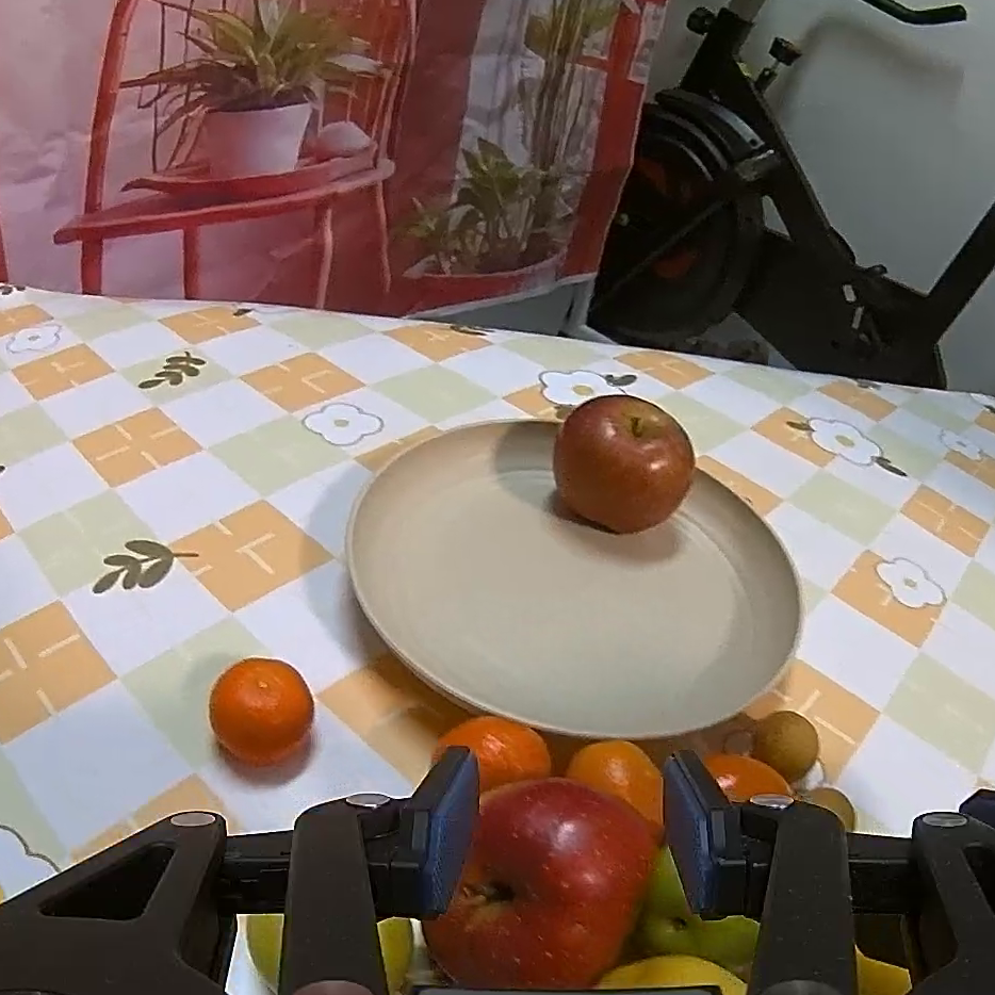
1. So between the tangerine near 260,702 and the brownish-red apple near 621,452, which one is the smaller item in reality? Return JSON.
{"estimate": "tangerine"}
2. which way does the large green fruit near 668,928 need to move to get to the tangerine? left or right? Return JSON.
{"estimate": "left"}
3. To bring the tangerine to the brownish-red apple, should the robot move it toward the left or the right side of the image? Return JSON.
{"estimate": "right"}
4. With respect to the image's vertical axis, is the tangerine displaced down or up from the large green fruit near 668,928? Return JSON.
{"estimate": "up"}
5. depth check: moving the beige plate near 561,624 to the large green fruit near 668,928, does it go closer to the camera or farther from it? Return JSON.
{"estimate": "closer"}
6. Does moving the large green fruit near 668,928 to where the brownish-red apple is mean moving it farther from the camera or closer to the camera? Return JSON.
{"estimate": "farther"}
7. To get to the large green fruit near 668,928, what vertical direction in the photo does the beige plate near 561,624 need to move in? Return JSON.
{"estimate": "down"}
